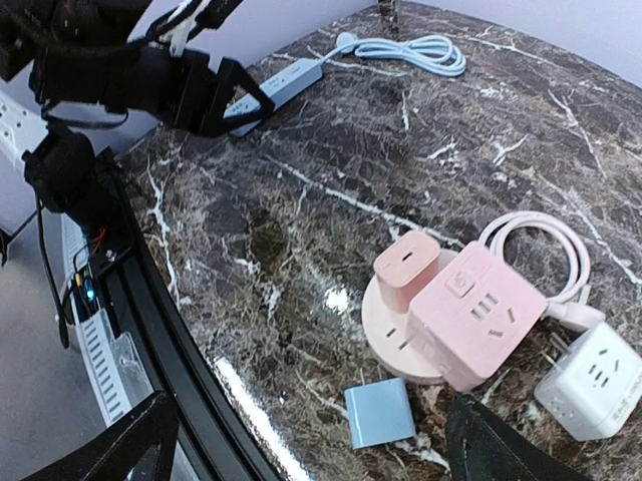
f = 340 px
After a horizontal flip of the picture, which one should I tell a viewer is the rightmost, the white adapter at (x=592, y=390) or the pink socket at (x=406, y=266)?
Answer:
the pink socket
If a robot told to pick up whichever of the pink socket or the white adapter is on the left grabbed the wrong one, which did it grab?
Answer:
the white adapter
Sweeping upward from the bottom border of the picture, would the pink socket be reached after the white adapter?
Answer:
yes
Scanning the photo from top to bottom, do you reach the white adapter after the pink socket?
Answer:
yes
